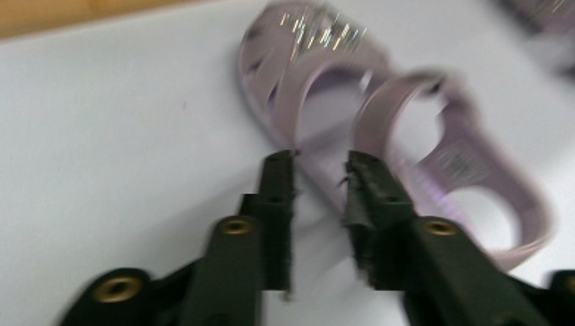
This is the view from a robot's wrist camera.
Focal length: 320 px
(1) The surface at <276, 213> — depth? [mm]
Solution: Around 78 millimeters.
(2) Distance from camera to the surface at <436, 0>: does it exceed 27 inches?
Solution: No.
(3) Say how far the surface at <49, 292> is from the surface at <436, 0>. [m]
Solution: Around 0.339 meters.
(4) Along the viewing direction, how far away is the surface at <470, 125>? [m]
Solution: Around 0.155 meters.
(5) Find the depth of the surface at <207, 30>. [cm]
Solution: Around 20.7 centimeters.
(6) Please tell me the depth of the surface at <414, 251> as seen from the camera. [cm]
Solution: Around 6.9 centimeters.
